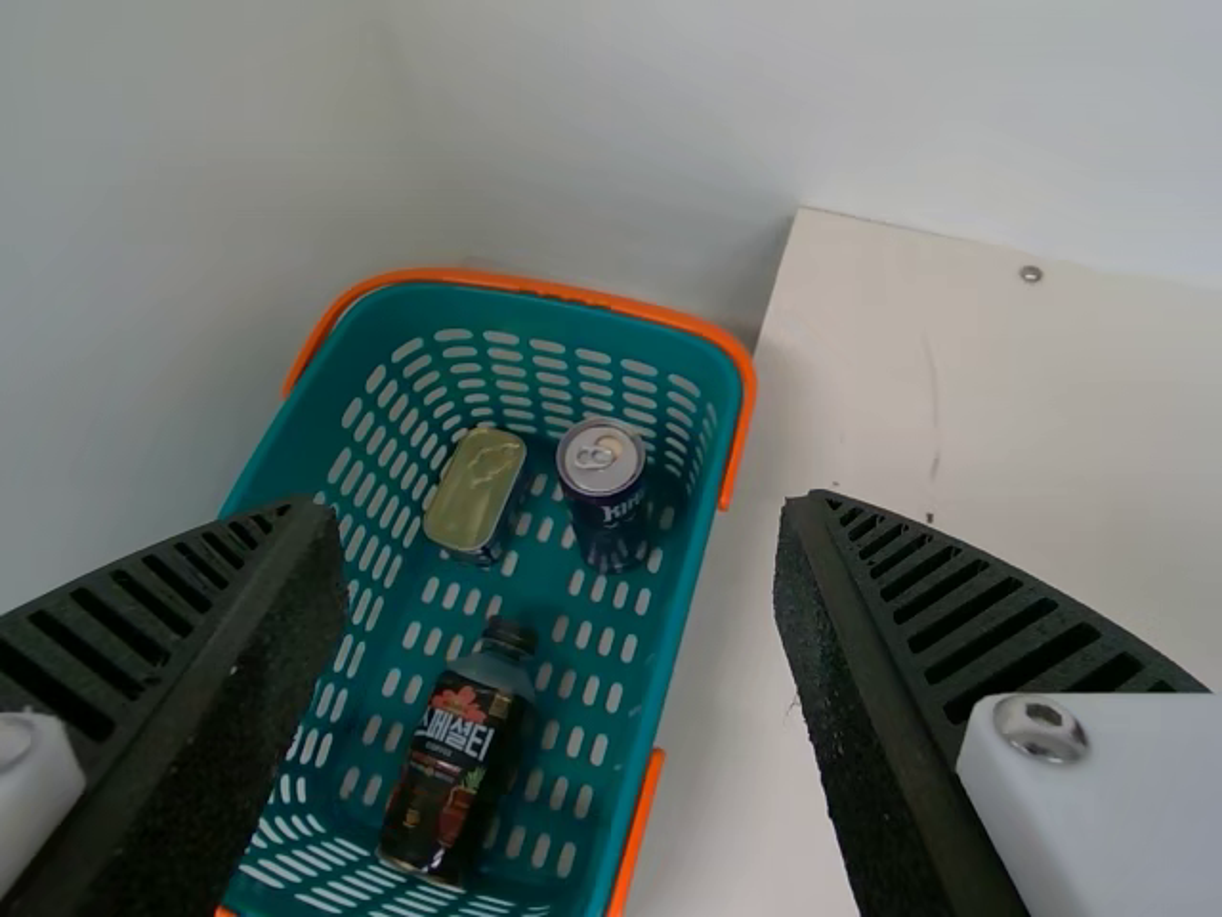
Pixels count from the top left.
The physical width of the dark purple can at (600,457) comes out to 4.8 cm.
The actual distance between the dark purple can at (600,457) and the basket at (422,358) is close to 16.4 cm.
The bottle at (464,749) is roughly 7.2 cm across.
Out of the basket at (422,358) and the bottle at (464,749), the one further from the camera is the basket.
